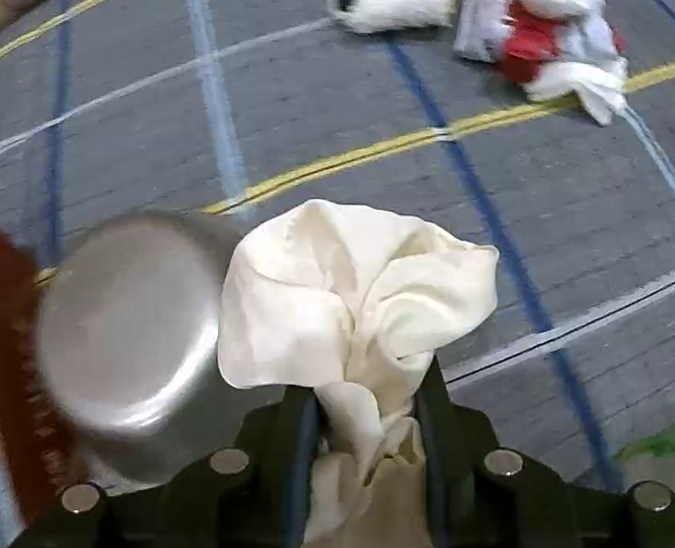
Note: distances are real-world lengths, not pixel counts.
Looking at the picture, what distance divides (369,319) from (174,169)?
0.176 metres

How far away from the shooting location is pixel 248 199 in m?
0.224

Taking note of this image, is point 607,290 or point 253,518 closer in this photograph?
point 253,518

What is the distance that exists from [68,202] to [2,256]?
0.171 feet

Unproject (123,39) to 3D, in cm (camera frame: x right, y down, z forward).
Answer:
(-14.7, -15.4, 28.3)

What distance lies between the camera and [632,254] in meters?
0.190

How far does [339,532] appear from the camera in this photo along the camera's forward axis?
9.6 cm

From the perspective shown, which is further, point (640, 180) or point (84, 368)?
point (640, 180)

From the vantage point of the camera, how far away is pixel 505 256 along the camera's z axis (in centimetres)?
19.8

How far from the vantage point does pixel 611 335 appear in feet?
0.583

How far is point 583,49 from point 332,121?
0.131 metres

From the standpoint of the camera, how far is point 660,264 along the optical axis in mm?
187

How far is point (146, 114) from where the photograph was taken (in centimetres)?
25.5

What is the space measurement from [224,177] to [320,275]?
0.144 m

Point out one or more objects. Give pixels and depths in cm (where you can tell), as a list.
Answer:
- metal pot (130,323): 16.2 cm
- bunched cream cloth (357,290)
- checked grey bedsheet (533,203): 20.6 cm

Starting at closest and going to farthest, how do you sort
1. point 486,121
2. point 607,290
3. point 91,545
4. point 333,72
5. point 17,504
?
point 91,545 < point 17,504 < point 607,290 < point 486,121 < point 333,72

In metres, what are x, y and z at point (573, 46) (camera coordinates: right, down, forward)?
(0.115, -0.110, 0.203)

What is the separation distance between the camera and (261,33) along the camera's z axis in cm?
26.9
